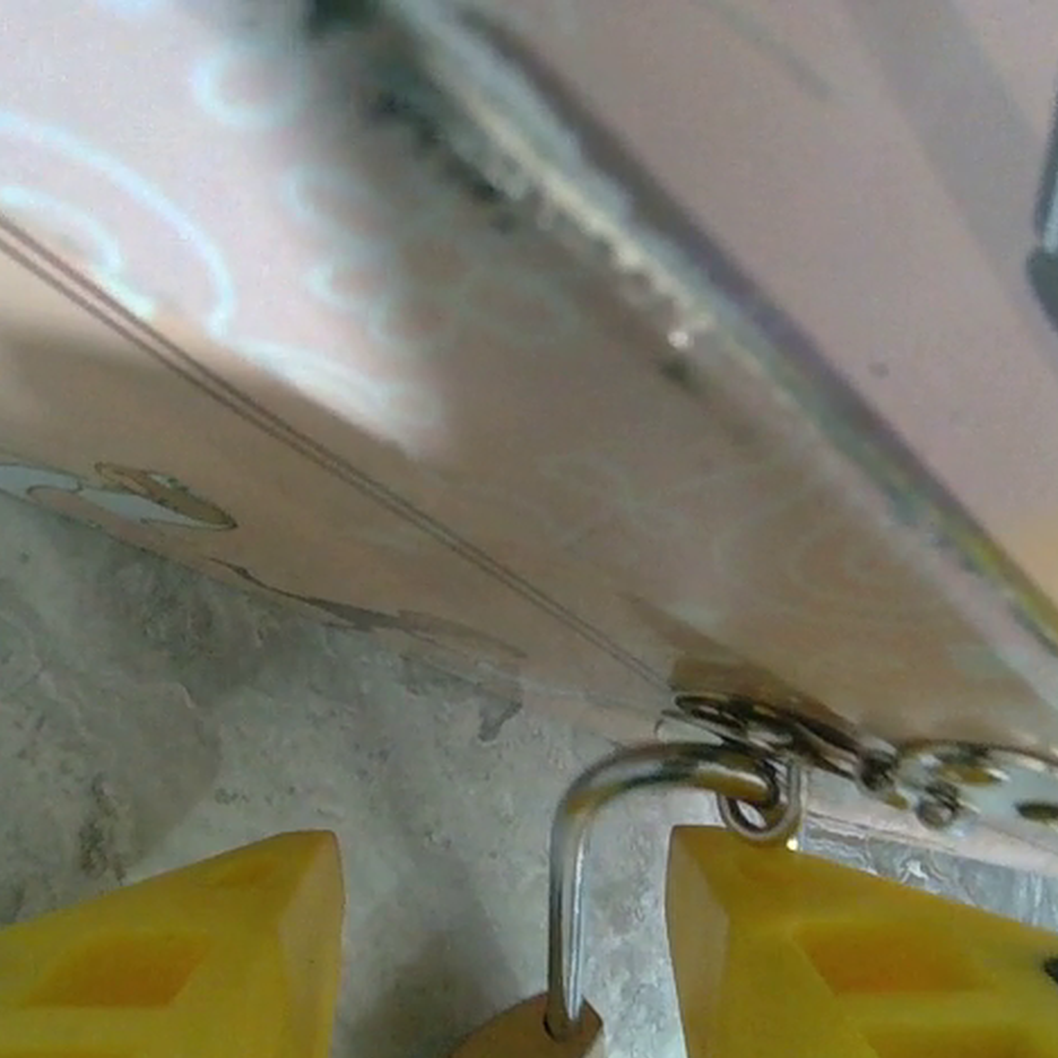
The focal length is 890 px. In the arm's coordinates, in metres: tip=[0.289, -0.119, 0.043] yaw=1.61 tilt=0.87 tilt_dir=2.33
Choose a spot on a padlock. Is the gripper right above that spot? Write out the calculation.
Padlock: at (554, 1050)
Going straight down, the gripper lands at: (347, 828)
Offset right in the picture ≈ 0.023 m
Offset up in the picture ≈ -0.029 m
Picture right, in the arm's axes = (cos(yaw), sin(yaw)) = (cos(1.61), sin(1.61)) = (-0.039, 0.999)
Picture up, in the arm's axes = (-sin(yaw), cos(yaw)) = (-0.999, -0.039)
Move = offset right × picture right + offset up × picture up = 0.023 × (-0.039, 0.999) + (-0.029) × (-0.999, -0.039) = (0.028, 0.024) m
Target = tip + move = (0.289, -0.119) + (0.028, 0.024) = (0.317, -0.095) m
Distance to move = √(0.028² + 0.024²) = 0.037 m
Lined up (within 0.02 m)? 0.037 ≥ 0.02, so no
